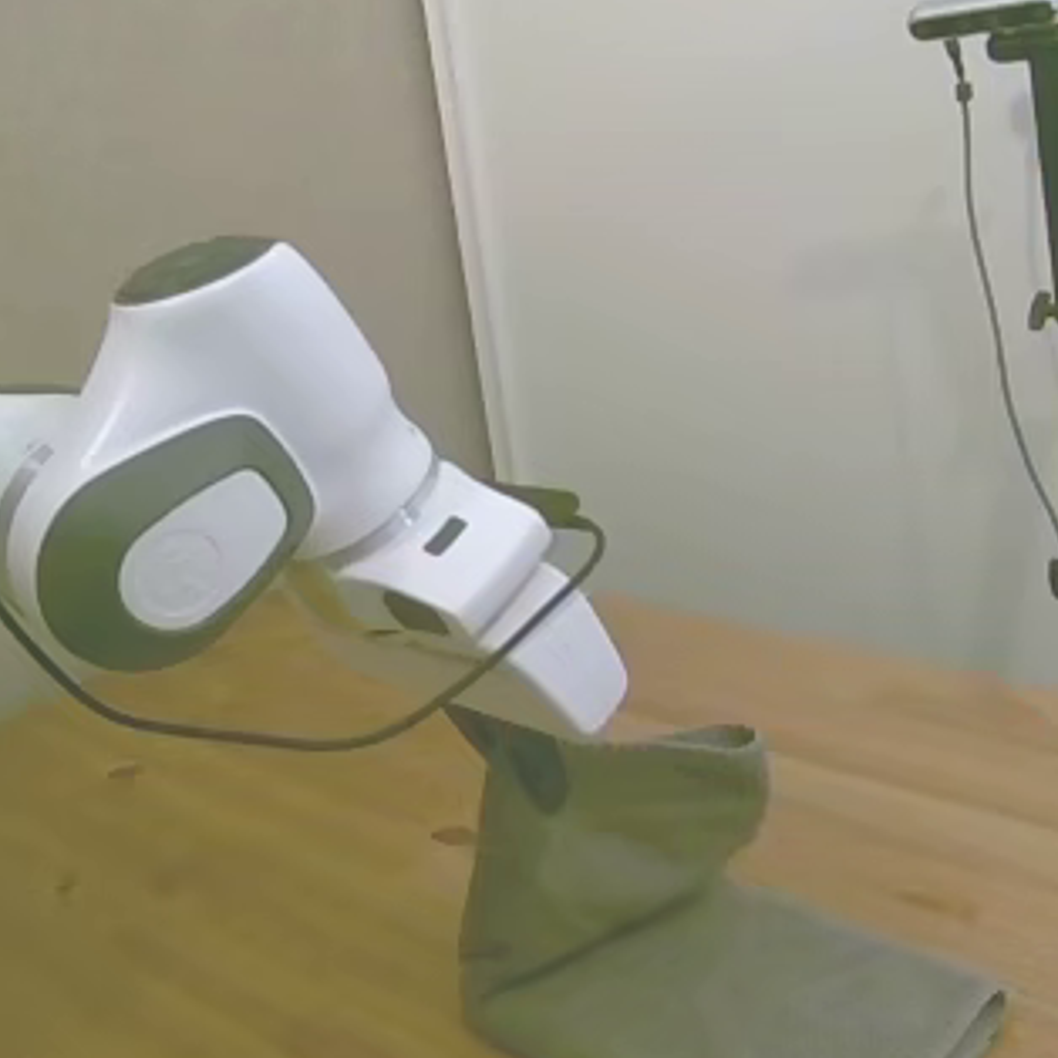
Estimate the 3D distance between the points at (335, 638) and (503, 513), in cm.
16.7
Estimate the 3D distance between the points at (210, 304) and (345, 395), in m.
0.068
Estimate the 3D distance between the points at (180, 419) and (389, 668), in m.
0.217
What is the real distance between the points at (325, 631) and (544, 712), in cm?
15.6
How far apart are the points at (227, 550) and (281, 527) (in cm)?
2.4
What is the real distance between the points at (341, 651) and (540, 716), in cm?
14.8
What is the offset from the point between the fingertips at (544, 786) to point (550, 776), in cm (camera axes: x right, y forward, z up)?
0.4, -1.1, 0.9
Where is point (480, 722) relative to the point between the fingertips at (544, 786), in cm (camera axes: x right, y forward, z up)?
-3.2, -3.9, 4.4
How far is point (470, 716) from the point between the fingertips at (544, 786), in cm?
7.0
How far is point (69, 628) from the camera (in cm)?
48.5
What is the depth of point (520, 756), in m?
0.667
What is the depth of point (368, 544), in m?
0.563
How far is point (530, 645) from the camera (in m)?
0.556
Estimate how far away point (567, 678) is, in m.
0.567
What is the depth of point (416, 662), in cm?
64.0
